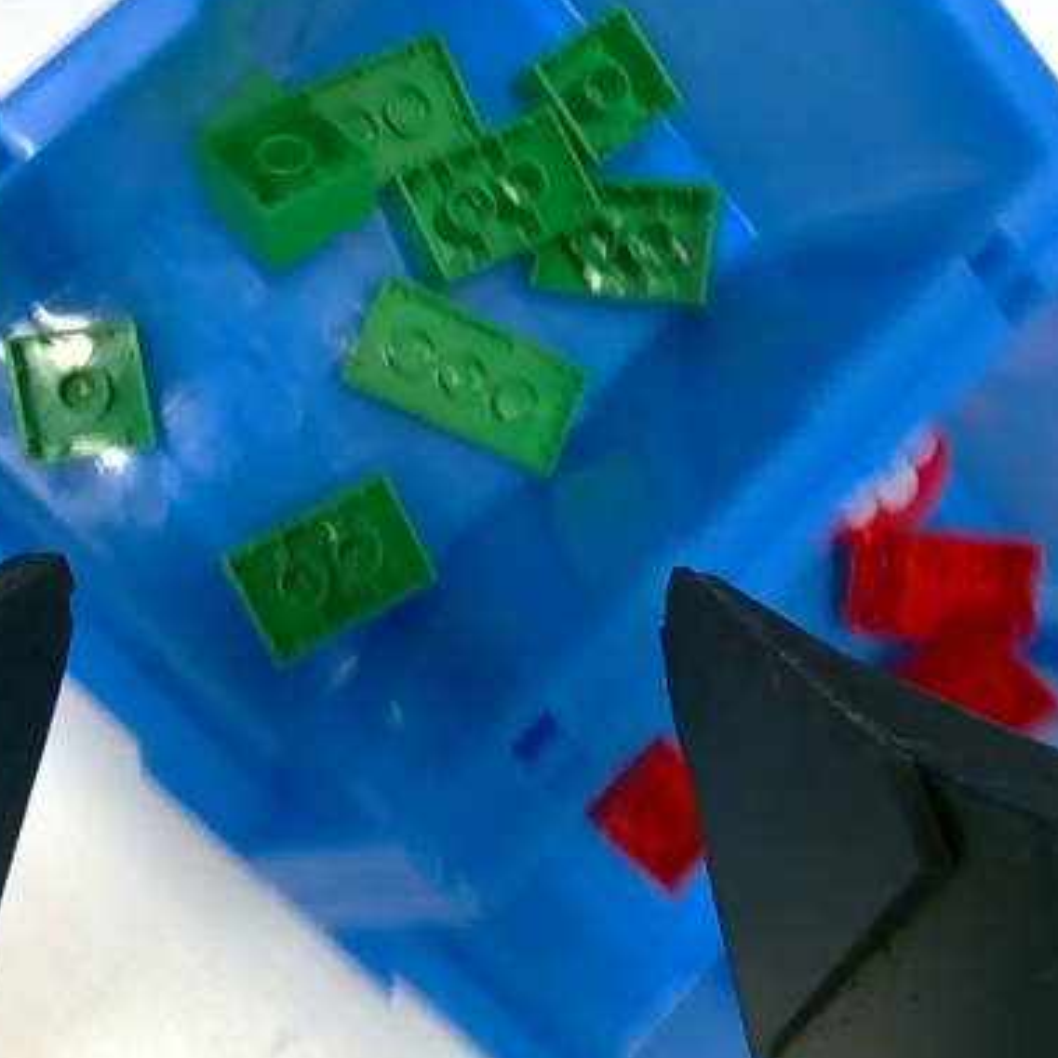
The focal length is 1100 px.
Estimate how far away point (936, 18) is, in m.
0.221
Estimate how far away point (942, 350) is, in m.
0.221
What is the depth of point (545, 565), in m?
0.261
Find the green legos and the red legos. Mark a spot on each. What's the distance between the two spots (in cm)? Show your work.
Green legos: at (462, 372), depth ≈ 30.1 cm
Red legos: at (936, 582), depth ≈ 32.6 cm
Gap across the image ≈ 15.6 cm
Depth gap = 32.6 - 30.1 = 2.5 cm
Distance = sqrt(gap across the image^2 + depth gap^2) = sqrt(15.6^2 + 2.5^2) = 15.8 cm
